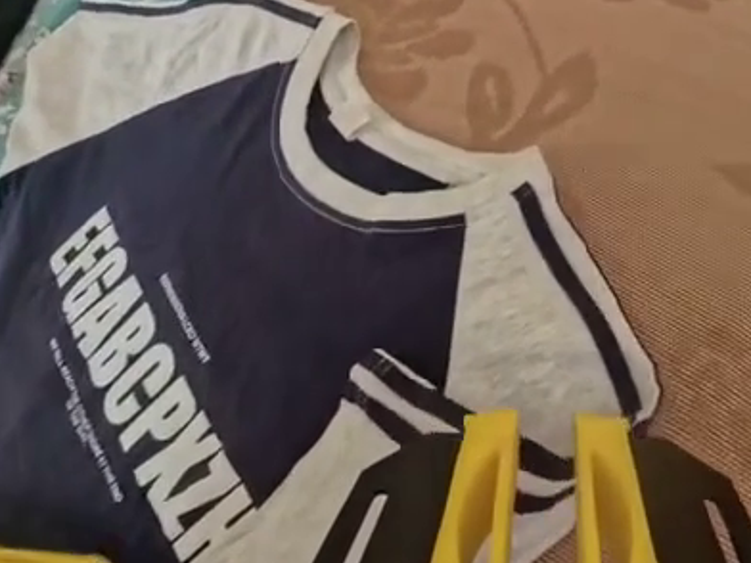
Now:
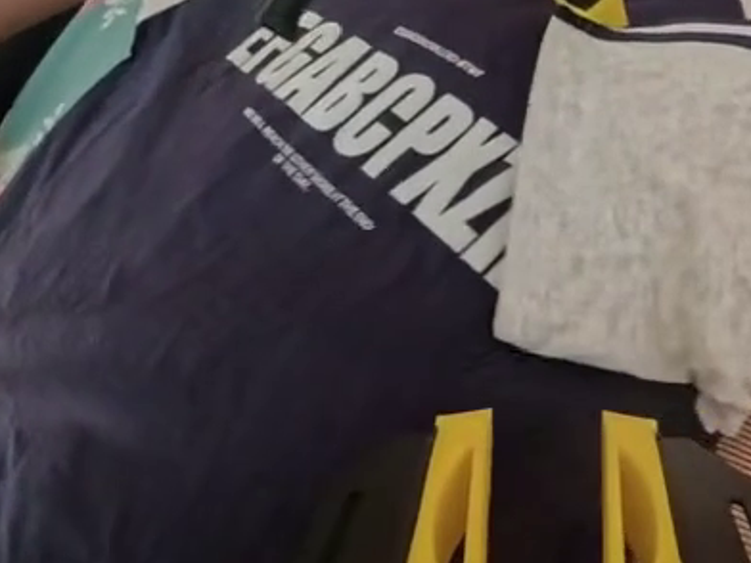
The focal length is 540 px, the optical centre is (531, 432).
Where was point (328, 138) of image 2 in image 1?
[100, 398]
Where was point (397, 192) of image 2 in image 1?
[137, 474]
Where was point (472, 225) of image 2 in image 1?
[179, 522]
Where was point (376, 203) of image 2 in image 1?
[123, 480]
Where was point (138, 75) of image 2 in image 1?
out of view
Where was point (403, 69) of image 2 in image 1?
[157, 334]
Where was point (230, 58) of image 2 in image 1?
[53, 261]
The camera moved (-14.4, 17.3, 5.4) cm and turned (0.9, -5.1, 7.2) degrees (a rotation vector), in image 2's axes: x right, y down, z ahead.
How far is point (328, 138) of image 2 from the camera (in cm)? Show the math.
In image 1: (100, 398)
Lens distortion: too large to triangulate
Depth by eye ≈ 25.5 cm
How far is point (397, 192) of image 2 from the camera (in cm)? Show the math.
In image 1: (137, 474)
Lens distortion: too large to triangulate
Depth by eye ≈ 24.3 cm
